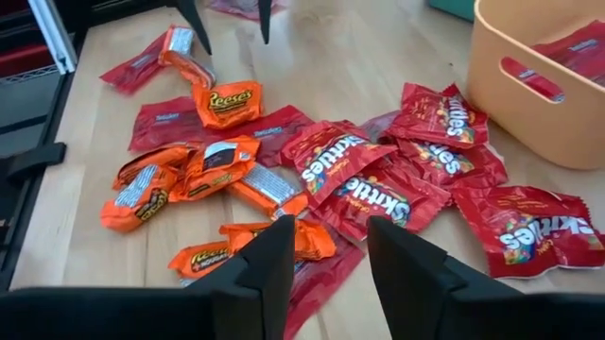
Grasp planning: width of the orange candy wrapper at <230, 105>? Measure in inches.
2.3 in
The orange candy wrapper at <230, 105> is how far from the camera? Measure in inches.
11.7 in
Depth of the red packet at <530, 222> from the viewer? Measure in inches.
7.5 in
